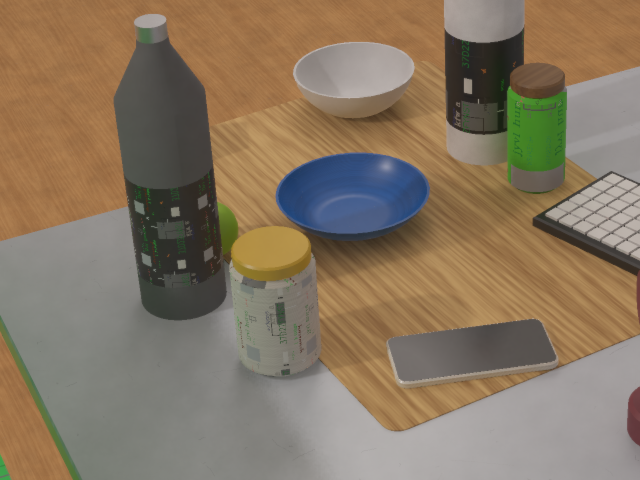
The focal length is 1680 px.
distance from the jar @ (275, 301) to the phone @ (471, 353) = 0.20 meters
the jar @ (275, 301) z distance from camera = 1.54 meters
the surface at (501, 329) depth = 1.63 meters
